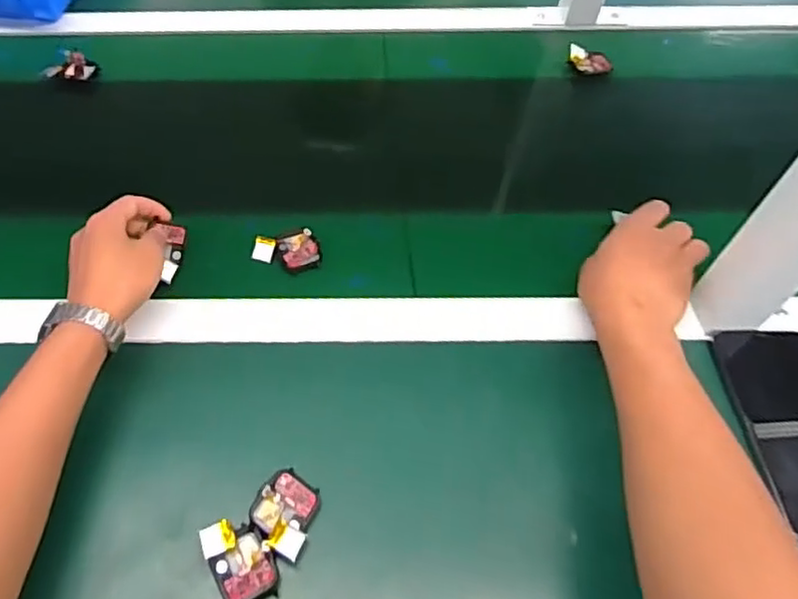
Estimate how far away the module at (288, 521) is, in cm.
43.8
